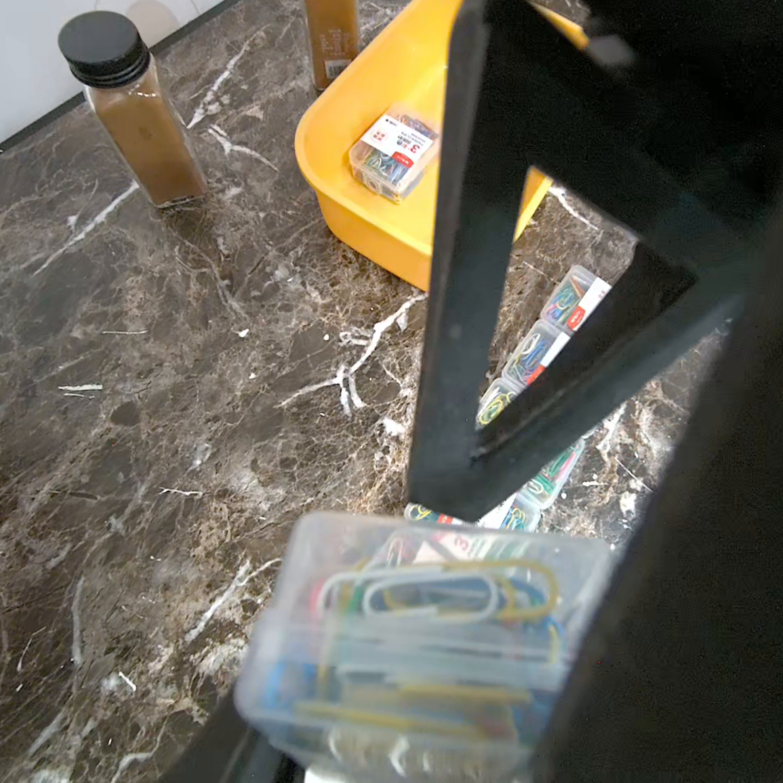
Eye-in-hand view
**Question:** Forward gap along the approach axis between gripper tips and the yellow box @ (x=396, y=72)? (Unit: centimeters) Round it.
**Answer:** About 37 centimeters.

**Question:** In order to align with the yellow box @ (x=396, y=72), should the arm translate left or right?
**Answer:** Left, judging by the image.

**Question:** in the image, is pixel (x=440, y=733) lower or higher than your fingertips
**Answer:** In the image, pixel (x=440, y=733) appears lower than the fingertips.

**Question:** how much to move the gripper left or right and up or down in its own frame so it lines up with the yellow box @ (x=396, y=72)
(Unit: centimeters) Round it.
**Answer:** Move 3 centimeters to the left and 13 centimeters up.

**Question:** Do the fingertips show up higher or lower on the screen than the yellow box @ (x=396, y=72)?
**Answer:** In the shot, the fingertips appear lower than the yellow box @ (x=396, y=72).

